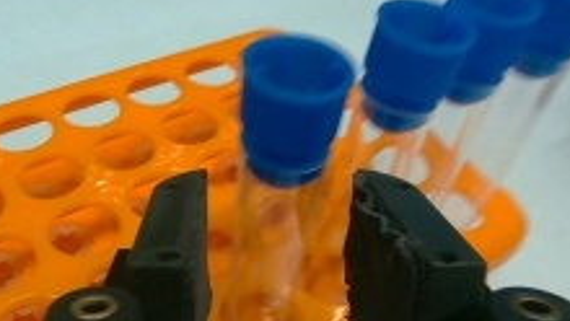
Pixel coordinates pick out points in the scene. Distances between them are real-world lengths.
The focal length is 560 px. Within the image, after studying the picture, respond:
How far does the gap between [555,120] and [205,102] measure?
0.190m

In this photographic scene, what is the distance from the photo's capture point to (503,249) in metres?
0.156

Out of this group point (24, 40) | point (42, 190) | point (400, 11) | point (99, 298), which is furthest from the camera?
point (24, 40)

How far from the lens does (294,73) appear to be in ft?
0.260

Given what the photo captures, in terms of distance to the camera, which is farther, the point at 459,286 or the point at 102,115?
the point at 102,115

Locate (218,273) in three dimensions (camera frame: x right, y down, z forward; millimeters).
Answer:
(-16, 27, 130)

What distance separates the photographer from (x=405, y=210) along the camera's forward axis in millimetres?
85

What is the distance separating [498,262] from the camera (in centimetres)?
15.7

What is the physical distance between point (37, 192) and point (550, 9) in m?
0.132

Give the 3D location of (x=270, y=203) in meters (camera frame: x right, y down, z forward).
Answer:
(-0.002, 0.006, 0.082)

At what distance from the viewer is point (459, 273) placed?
0.236ft

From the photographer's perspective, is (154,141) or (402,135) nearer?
(402,135)

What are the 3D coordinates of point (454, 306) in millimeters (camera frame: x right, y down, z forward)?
(22, 19, 73)

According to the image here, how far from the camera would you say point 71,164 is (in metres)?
0.157

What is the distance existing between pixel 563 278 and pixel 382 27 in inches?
6.34

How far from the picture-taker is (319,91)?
3.17 inches

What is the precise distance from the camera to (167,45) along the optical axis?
0.977 feet

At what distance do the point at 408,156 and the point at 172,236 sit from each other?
0.044m

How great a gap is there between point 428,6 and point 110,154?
103 mm

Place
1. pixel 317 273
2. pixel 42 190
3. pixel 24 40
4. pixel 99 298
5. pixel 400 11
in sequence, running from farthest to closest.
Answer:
pixel 24 40 → pixel 42 190 → pixel 317 273 → pixel 400 11 → pixel 99 298

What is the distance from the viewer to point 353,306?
3.77 inches

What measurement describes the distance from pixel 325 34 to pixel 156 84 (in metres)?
0.155

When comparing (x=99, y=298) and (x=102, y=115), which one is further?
(x=102, y=115)
